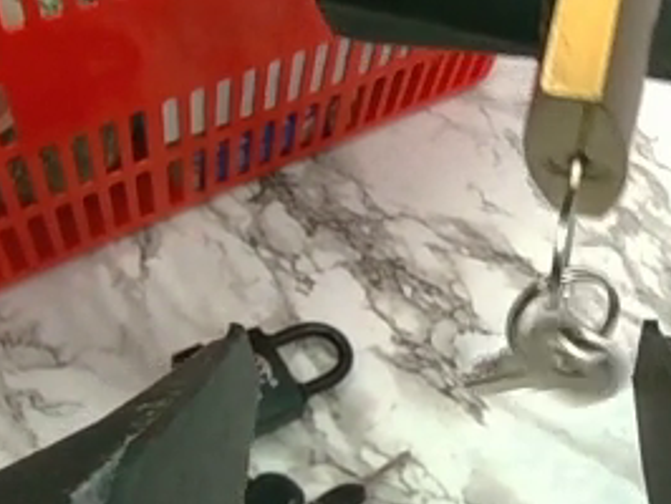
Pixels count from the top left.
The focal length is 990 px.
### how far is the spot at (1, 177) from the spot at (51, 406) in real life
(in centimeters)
12.0

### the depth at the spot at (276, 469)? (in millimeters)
505

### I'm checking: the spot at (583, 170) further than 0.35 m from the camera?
No.

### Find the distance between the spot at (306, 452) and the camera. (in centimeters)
51.2

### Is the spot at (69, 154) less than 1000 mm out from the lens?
Yes.

